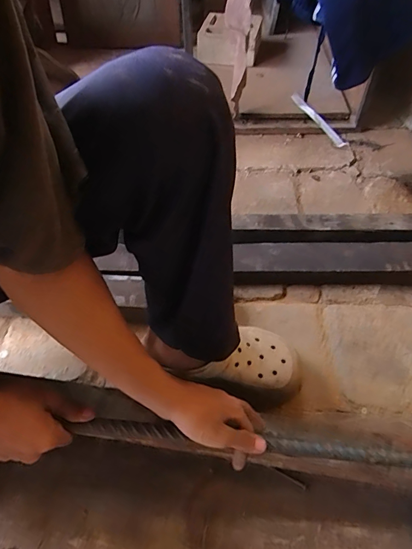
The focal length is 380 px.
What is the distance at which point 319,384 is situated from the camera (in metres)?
0.672

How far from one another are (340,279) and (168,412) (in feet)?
1.559

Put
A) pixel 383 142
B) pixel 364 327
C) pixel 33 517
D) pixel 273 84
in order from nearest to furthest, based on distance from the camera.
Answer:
pixel 33 517 → pixel 364 327 → pixel 383 142 → pixel 273 84

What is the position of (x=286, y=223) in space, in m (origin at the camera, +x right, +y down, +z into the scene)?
(0.169, -0.112, 0.787)

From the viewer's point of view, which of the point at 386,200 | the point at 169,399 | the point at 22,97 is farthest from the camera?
the point at 386,200

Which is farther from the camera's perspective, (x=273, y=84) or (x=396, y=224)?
(x=273, y=84)

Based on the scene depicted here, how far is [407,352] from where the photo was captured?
71.3 cm

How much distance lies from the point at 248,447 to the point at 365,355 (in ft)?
1.165

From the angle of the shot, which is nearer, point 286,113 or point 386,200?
point 386,200

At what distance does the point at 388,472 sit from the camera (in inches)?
20.79

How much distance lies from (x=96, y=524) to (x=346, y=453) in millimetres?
350

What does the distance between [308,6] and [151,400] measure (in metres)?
0.876

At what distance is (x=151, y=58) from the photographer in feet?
0.869

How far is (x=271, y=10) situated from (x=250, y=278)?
50.90 inches

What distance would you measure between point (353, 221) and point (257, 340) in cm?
34.7

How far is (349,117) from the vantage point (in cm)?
110.1

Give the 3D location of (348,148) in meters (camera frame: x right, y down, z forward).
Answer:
(0.398, -0.359, 1.037)

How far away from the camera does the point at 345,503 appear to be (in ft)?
1.880

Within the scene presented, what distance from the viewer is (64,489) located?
57.7 cm

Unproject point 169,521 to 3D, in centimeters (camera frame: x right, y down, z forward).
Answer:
(-5.1, 33.4, 56.0)

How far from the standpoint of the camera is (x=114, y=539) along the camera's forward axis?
54.7 cm

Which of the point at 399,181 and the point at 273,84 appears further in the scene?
the point at 273,84

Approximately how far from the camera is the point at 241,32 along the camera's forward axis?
2.835 ft
